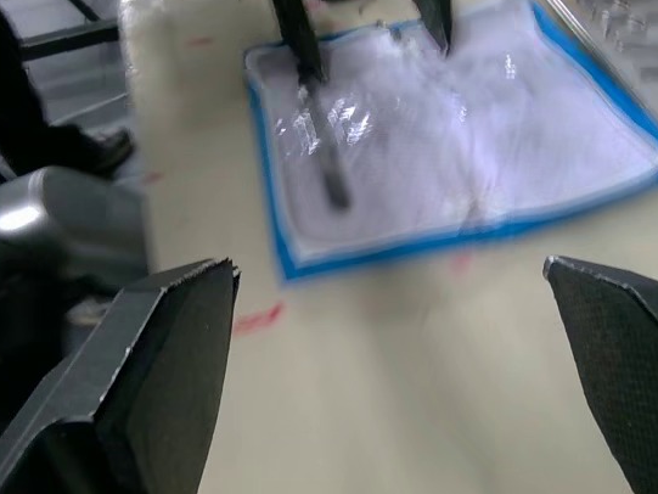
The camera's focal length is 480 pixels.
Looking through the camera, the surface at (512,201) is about 21.0 cm away.
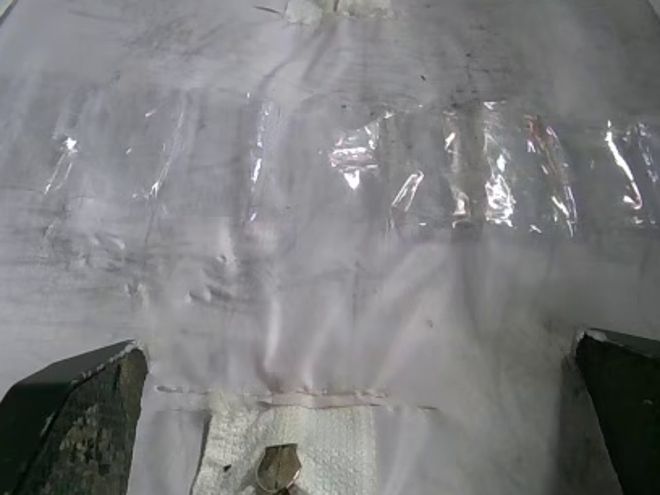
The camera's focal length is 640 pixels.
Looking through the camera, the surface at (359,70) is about 15.3 cm away.
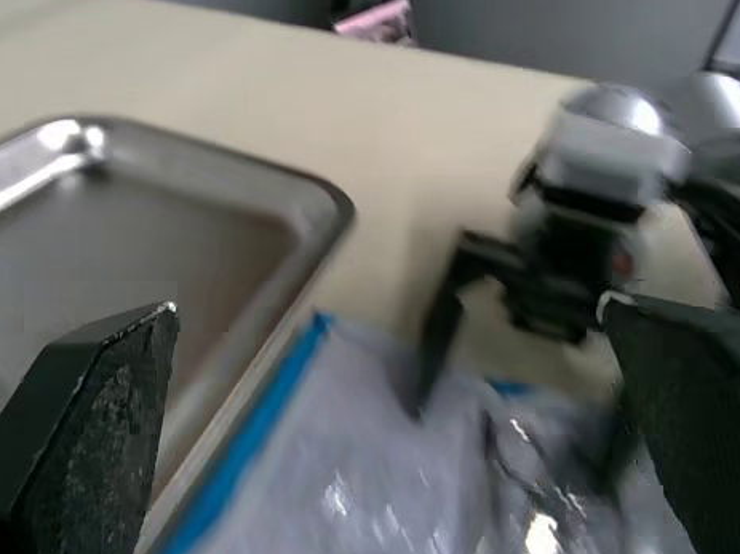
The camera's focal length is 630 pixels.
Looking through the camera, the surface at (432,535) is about 21.5 cm away.
